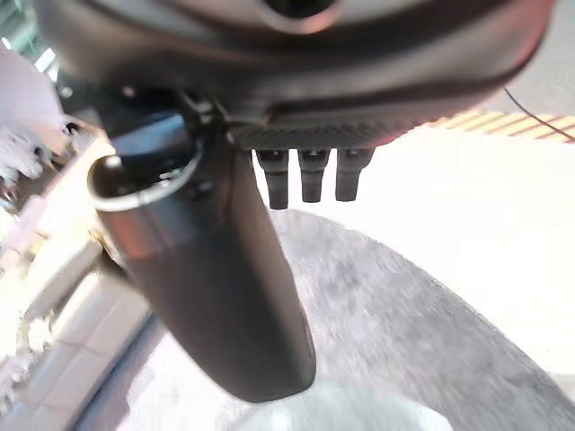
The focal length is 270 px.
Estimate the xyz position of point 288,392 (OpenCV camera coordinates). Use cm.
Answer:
(0.1, 5.8, 9.3)

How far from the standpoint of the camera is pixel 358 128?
0.064m

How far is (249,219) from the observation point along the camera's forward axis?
68 millimetres

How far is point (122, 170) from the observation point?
2.46 inches

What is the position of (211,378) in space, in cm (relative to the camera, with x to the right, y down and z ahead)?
(-2.3, 4.7, 8.3)

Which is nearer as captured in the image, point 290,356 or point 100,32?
point 100,32

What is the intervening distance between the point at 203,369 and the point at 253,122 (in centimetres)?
7.1

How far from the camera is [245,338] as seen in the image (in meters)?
0.076

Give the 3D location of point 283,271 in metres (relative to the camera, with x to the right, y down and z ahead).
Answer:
(-0.001, 0.014, 0.082)

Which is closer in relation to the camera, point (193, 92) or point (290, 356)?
point (193, 92)

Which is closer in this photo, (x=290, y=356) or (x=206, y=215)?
(x=206, y=215)

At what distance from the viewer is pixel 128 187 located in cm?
6.1

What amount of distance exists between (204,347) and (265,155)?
78mm

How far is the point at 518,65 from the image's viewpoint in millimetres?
60

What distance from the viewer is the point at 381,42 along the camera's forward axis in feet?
0.162

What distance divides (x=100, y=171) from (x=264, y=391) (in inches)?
3.15

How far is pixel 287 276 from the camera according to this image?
0.279 ft

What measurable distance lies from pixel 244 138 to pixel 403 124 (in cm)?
3.8

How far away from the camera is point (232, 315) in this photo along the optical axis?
7.1cm
